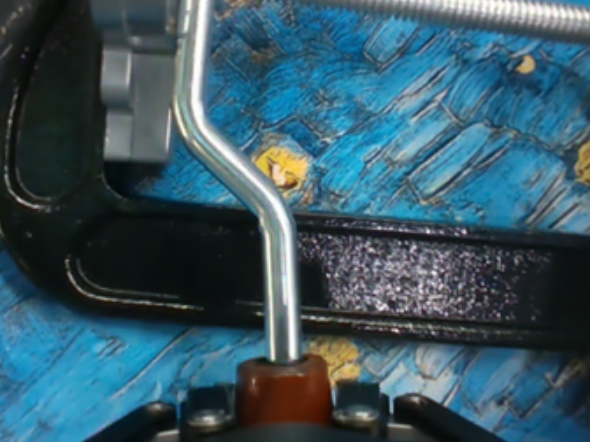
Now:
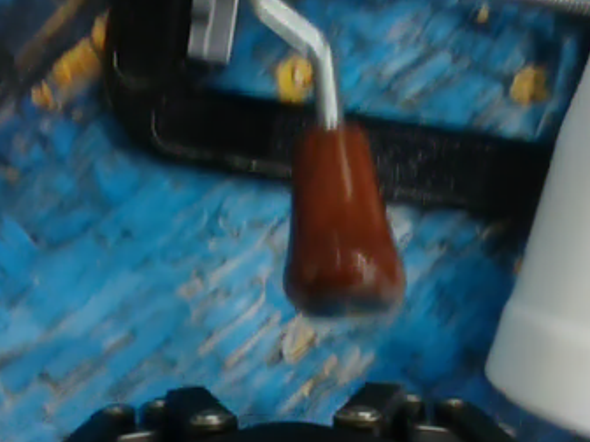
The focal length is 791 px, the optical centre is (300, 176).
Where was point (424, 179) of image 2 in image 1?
[465, 309]
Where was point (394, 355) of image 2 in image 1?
out of view
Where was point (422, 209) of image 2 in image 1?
[467, 351]
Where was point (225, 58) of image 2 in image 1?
[163, 154]
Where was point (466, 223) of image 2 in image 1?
[533, 367]
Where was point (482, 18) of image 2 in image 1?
[526, 71]
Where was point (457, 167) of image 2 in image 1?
[512, 286]
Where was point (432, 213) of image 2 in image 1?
[483, 355]
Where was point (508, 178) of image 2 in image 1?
[586, 295]
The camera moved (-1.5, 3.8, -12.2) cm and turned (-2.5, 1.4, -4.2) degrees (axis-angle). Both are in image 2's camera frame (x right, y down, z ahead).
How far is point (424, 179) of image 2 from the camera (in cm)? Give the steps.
In image 1: (465, 309)
Lens distortion: small
Without the rotation = (465, 309) rotated by (2.5, -1.4, 4.2) degrees = (435, 284)
Disparity in y = 284 - 179 = 105 px
Pixels from centre = 284 - 176 = 108 px
Depth = (focal length · move down - pixels from centre · move ahead) / disparity = (791 · 3.8 - 108 · (-12.2)) / 105 = (3005.8 - (-1317.6)) / 105 = 4323.4 / 105 = 41.2 cm
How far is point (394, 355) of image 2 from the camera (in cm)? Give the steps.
In image 1: out of view, so can't triangulate
Depth by eye ≈ 42.0 cm
